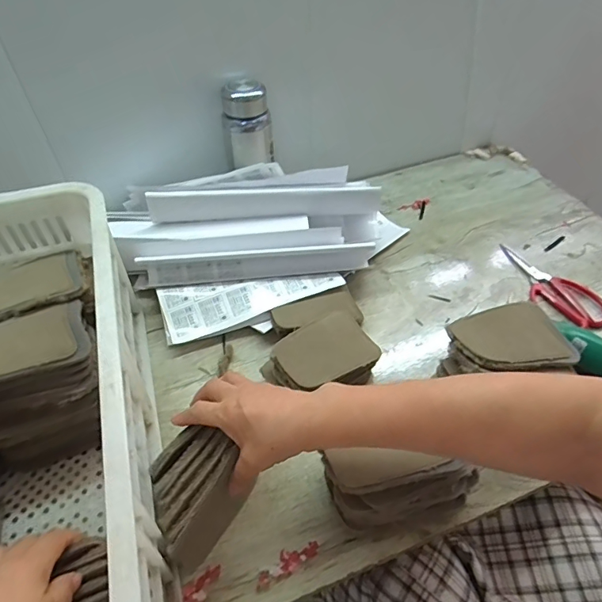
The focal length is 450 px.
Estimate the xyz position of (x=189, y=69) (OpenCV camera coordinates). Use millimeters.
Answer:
(-189, -393, 766)

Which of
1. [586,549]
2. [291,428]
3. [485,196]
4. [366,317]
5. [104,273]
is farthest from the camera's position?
[485,196]

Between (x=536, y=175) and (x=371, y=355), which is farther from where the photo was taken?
(x=536, y=175)

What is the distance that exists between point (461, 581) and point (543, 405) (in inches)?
9.86

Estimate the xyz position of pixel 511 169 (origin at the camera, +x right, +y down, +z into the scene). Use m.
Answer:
(0.428, -0.267, 0.919)

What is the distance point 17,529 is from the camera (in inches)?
17.75

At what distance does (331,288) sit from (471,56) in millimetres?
521

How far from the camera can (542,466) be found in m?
0.324

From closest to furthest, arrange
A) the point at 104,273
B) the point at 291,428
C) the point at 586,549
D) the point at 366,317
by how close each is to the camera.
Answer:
the point at 291,428
the point at 104,273
the point at 586,549
the point at 366,317

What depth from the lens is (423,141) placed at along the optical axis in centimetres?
92.5

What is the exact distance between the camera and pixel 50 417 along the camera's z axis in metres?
0.455

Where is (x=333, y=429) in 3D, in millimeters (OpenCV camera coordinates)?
(27, 104, 365)

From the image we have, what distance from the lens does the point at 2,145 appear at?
2.521 feet

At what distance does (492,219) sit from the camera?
80.7cm

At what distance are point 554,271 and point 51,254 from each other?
0.730 meters

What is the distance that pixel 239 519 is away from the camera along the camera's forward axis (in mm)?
470

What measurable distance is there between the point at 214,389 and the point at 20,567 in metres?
0.197

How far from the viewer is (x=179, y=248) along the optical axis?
26.23 inches

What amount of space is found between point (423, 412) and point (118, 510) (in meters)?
0.221

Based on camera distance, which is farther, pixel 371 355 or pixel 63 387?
pixel 371 355

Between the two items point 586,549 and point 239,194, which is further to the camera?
point 239,194

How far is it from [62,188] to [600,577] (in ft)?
2.374

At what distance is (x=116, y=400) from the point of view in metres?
0.335
